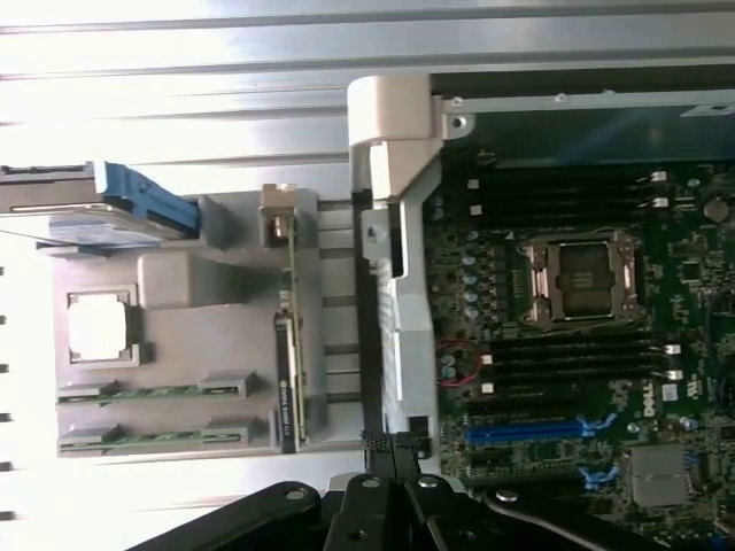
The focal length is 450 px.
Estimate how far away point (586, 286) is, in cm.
35.9
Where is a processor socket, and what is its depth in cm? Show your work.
Pixel: (582, 272)
Opposite edges: (532, 284), (634, 273)
Span in pixels = sqrt((634 - 532)^2 + (284 - 273)^2) = 103 px
Physical span ≈ 8.4 cm
Distance = focal length * physical span / span in pixels = 450 * 8.4 / 103 = 36.7 cm
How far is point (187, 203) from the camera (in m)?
0.321
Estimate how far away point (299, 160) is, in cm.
37.8
